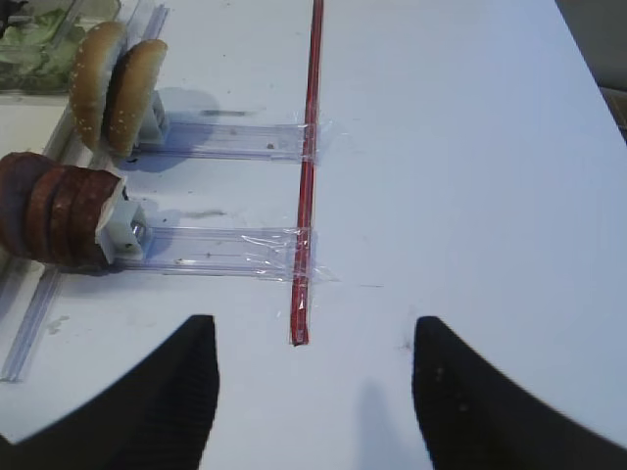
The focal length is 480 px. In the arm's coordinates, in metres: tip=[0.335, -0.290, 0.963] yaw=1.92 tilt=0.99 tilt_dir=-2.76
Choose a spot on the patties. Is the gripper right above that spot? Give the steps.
Patties: at (54, 218)
Spot straight below the gripper: (329, 464)
Error right in the image ≈ -0.159 m
Error up in the image ≈ 0.122 m
Image right, in the arm's axes = (cos(yaw), sin(yaw)) = (cos(1.92), sin(1.92)) = (-0.342, 0.940)
Image up, in the arm's axes = (-sin(yaw), cos(yaw)) = (-0.940, -0.342)
Move = error right × image right + error up × image up = -0.159 × (-0.342, 0.940) + 0.122 × (-0.940, -0.342) = (-0.060, -0.191) m
Target = tip + move = (0.335, -0.290) + (-0.060, -0.191) = (0.275, -0.481) m
Length of the move = √((-0.060)² + (-0.191)²) = 0.200 m
Lined up (within 0.02 m)? 0.200 ≥ 0.02, so no
